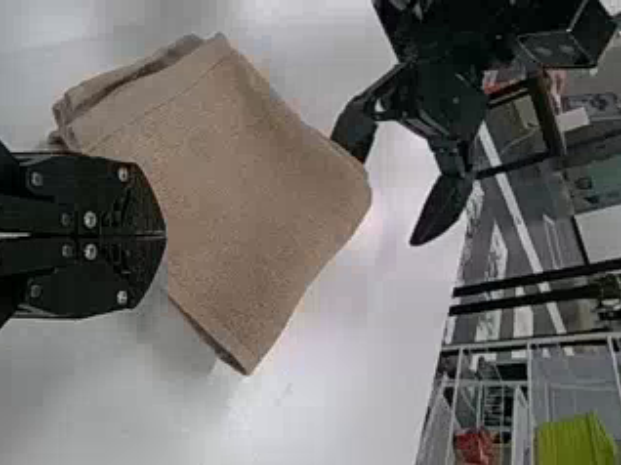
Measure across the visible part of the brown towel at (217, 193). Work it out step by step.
True size: about 19.6 cm
Edge pixels: (95, 79), (311, 280)
Size in the image = sqrt((311 - 95)^2 + (280 - 79)^2) = 295 px
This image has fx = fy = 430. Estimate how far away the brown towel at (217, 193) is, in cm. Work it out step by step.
Distance = focal length * true size / size in the image = 430 * 19.6 / 295 = 28.6 cm
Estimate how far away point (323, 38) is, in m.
0.54
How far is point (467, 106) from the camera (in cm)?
37.2
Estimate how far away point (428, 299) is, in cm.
60.1
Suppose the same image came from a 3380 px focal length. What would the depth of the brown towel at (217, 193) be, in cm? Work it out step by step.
Distance = focal length * true size / size in the image = 3380 * 19.6 / 295 = 224.6 cm
